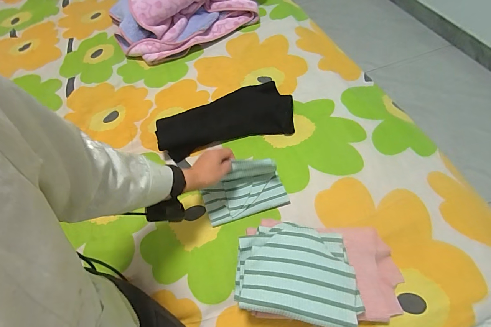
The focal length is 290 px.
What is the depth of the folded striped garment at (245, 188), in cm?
61.2
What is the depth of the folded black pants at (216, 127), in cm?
75.2
